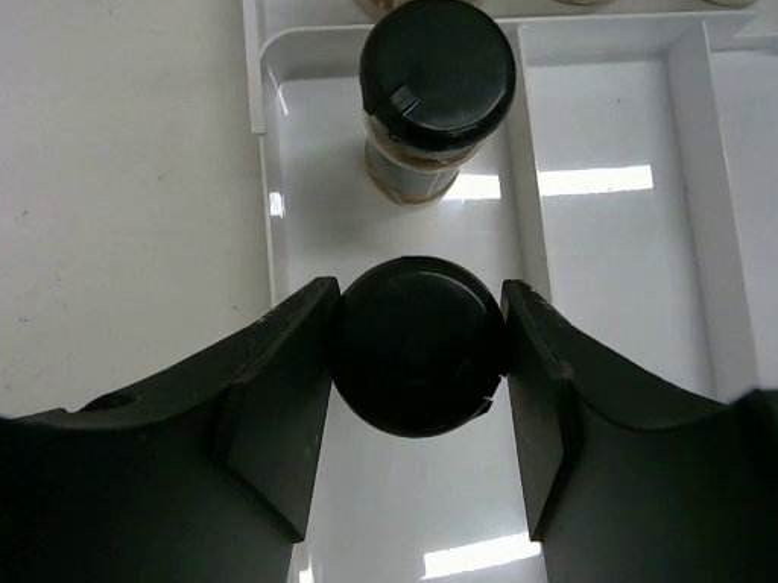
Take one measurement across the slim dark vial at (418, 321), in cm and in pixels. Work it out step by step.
Physical size ~ 4.0 cm
Edge pixels: (418, 257), (418, 438)
Size in the image = 438 - 257 = 181 px
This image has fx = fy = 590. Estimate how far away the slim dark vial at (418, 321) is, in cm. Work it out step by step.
Distance from the camera = focal length * physical size / size in the image = 590 * 4.0 / 181 = 13.0 cm
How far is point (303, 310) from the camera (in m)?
0.12
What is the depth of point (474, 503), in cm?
24.3
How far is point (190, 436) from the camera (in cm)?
6.2
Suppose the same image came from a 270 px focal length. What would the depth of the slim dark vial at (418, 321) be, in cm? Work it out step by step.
Distance from the camera = focal length * physical size / size in the image = 270 * 4.0 / 181 = 6.0 cm
